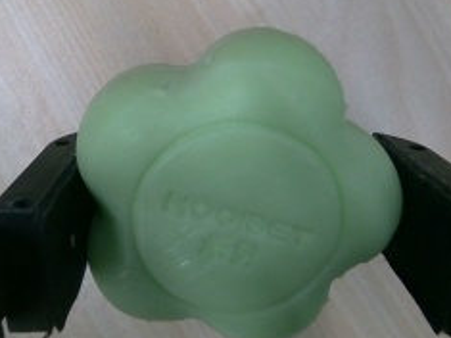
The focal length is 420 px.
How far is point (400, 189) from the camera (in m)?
0.08
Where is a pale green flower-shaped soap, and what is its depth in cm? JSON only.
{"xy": [244, 187], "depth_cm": 6.7}
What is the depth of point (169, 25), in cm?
15.0
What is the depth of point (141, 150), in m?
0.07
